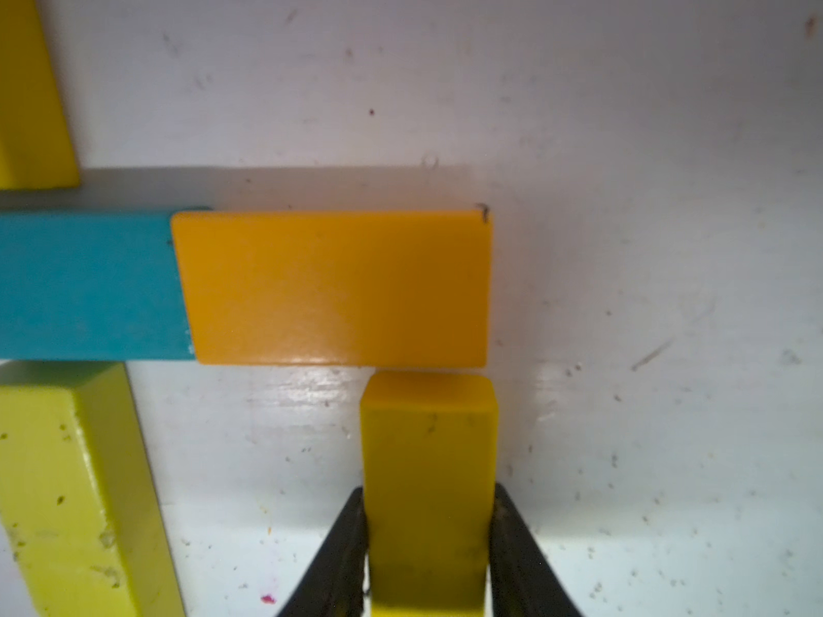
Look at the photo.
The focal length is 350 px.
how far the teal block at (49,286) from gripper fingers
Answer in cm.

9.6cm

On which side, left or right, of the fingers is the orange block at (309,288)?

left

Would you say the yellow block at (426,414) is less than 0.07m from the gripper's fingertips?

yes

